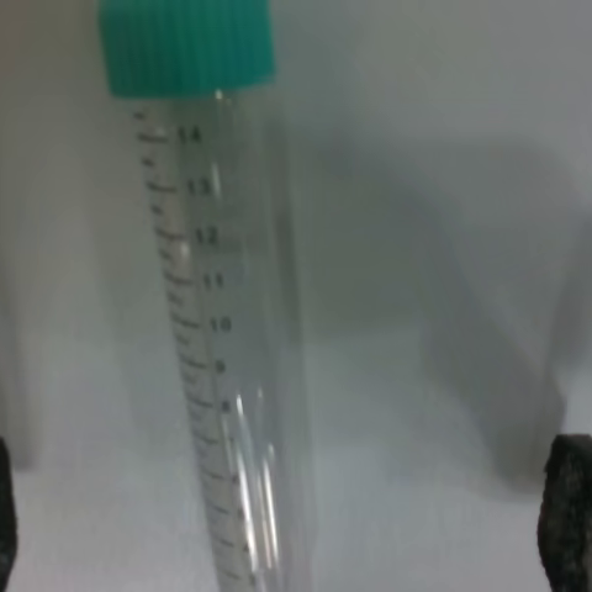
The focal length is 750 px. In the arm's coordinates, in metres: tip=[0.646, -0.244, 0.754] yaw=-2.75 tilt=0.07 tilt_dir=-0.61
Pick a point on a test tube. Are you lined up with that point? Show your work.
Test tube: pixel (228, 371)
Going straight down, the gripper lands at: (269, 461)
Offset right in the picture: about -0.007 m
Offset up in the picture: about 0.017 m
Picture right, in the arm's axes = (cos(yaw), sin(yaw)) = (cos(-2.75), sin(-2.75)) = (-0.924, -0.382)
Picture up, in the arm's axes = (-sin(yaw), cos(yaw)) = (0.382, -0.924)
Move = offset right * picture right + offset up * picture up = -0.007 * (-0.924, -0.382) + 0.017 * (0.382, -0.924) = (0.013, -0.013) m
New position = tip + move = (0.646, -0.244) + (0.013, -0.013) = (0.659, -0.257) m
Length of the move = sqrt(0.013^2 + (-0.013)^2) = 0.018 m
Lined up (within 0.02 m)? 0.018 < 0.02, so yes
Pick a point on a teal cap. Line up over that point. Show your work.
Teal cap: pixel (186, 46)
Going straight down, the gripper lands at: (269, 461)
Offset right in the picture: about -0.013 m
Offset up in the picture: about 0.066 m
Picture right, in the arm's axes = (cos(yaw), sin(yaw)) = (cos(-2.75), sin(-2.75)) = (-0.924, -0.382)
Picture up, in the arm's axes = (-sin(yaw), cos(yaw)) = (0.382, -0.924)
Move = offset right * picture right + offset up * picture up = -0.013 * (-0.924, -0.382) + 0.066 * (0.382, -0.924) = (0.037, -0.056) m
New position = tip + move = (0.646, -0.244) + (0.037, -0.056) = (0.683, -0.300) m
Length of the move = sqrt(0.037^2 + (-0.056)^2) = 0.067 m
Lined up before moving (within 0.02 m)? 0.067 >= 0.02, so no
